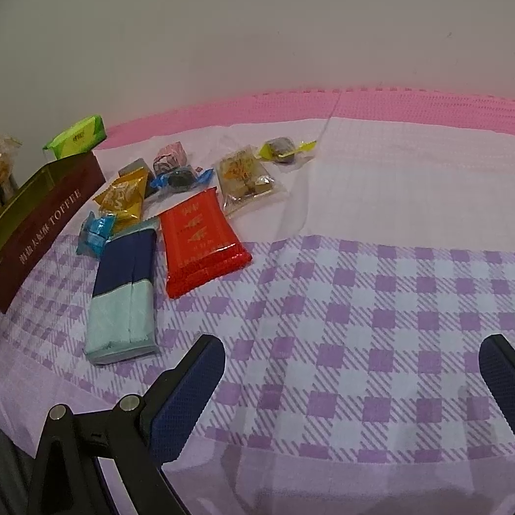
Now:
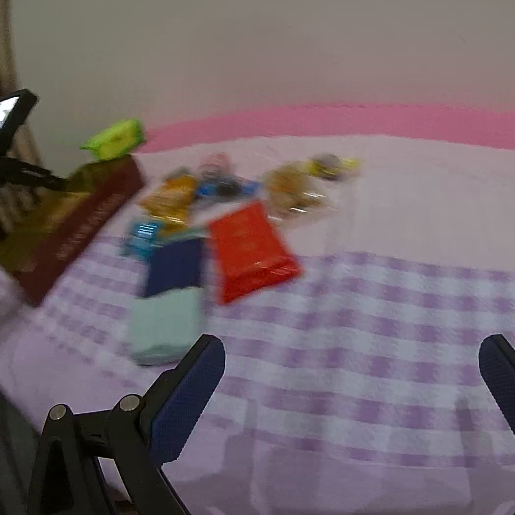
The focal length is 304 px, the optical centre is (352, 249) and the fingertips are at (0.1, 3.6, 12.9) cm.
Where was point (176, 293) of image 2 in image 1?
[129, 288]
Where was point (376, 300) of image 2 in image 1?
[329, 285]
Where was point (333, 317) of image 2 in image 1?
[284, 305]
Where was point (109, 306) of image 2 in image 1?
[66, 306]
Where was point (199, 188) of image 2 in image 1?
[154, 180]
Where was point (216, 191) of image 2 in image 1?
[170, 182]
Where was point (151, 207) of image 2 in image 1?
[106, 203]
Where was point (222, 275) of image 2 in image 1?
[171, 267]
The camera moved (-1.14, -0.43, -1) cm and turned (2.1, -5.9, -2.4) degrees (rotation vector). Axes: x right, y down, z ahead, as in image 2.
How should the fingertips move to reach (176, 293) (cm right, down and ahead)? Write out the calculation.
Match in image 1: (129, 288)
Lens distortion: too large to triangulate
Estimated depth ≈ 18.5 cm
Right of the camera ≈ -12.4 cm
Down from the camera ≈ 3.1 cm
Offset = (right, down, depth) − fingertips = (-12.4, 3.1, 18.5) − (0.1, 3.6, 12.9) = (-12.5, -0.5, 5.6) cm
If I closed now, would that point be between the fingertips? no
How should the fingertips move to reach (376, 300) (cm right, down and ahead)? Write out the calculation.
Match in image 1: (329, 285)
Lens distortion: small
Without the rotation = (329, 285) rotated by (-2.1, 5.9, 2.4) degrees = (359, 296)
Parallax in x = 359 − 376 = -17 px
Pixels from centre = 359 − 352 = 7 px
Depth = (focal length × move right − pixels from centre × move ahead) ÷ parallax = (304 × (-1.14) − 7 × (-1)) ÷ (-17) = (-346.56 − (-7)) ÷ (-17) = -339.56 ÷ (-17) = 20.0 cm
Right of the camera = (x − centre x) × depth ÷ focal length = (376 − 352) × 20.0 ÷ 304 = 1.6 cm
Down from the camera = (y − centre y) × depth ÷ focal length = (300 − 249) × 20.0 ÷ 304 = 3.4 cm
Offset = (right, down, depth) − fingertips = (1.6, 3.4, 20.0) − (0.1, 3.6, 12.9) = (1.5, -0.2, 7.1) cm
If I closed now, would that point be between the fingertips? no
